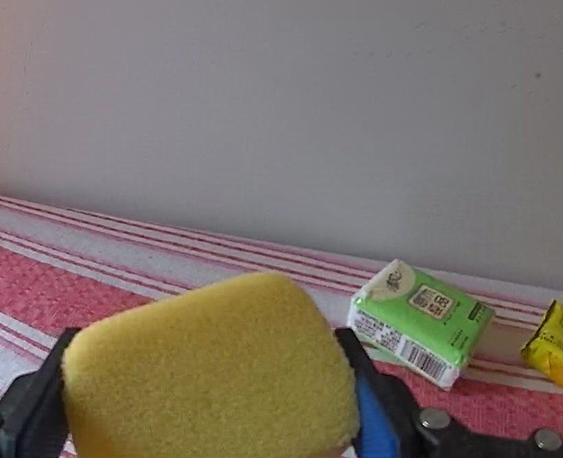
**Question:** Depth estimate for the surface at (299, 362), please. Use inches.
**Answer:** 4.0 in

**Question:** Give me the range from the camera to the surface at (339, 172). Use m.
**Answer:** 0.276 m

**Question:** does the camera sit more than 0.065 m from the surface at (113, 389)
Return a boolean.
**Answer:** true

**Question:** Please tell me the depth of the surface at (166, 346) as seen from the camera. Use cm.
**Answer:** 9.6 cm

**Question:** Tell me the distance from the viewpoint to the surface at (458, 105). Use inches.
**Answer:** 9.4 in

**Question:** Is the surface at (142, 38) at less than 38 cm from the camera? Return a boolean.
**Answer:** true

